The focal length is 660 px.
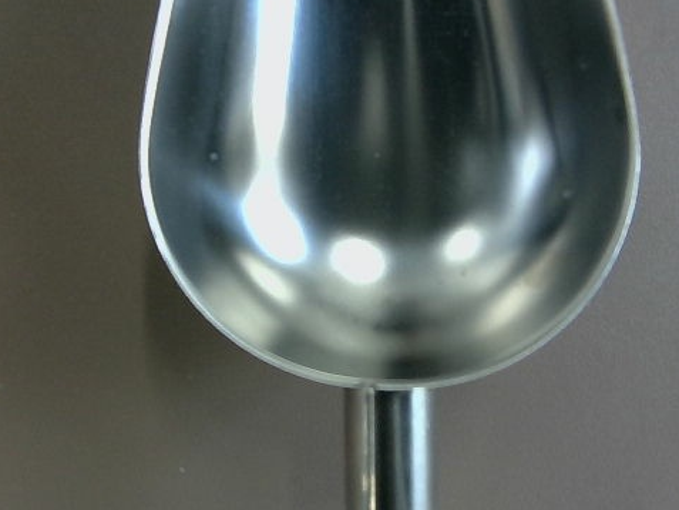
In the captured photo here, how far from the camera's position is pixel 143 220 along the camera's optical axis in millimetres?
179

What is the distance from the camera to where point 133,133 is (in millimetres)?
177

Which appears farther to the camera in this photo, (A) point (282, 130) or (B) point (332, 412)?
(B) point (332, 412)

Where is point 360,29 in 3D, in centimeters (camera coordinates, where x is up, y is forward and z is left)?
(5.1, 14.9, -0.5)

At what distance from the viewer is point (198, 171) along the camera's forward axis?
14.4cm

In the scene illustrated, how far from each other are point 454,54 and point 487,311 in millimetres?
58

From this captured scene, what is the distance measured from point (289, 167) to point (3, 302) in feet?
0.31

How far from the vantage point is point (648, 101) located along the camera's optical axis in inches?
7.15

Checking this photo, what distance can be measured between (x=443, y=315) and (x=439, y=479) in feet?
0.23

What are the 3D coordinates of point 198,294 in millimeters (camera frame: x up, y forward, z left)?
(-8, 136, 29)

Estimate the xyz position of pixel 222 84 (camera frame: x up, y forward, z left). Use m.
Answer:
(0.038, 0.147, 0.026)

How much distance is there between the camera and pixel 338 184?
146 millimetres

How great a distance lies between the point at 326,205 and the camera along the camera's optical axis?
14.5 centimetres

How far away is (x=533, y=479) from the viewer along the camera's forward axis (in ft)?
0.62

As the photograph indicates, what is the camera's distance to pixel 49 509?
18.4 cm

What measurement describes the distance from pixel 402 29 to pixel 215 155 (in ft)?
0.17

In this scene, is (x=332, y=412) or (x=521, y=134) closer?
(x=521, y=134)

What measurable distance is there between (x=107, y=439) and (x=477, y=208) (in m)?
0.12

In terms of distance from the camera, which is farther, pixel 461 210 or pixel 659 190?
pixel 659 190

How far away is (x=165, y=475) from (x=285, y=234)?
0.283 ft

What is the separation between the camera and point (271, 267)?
14.2cm
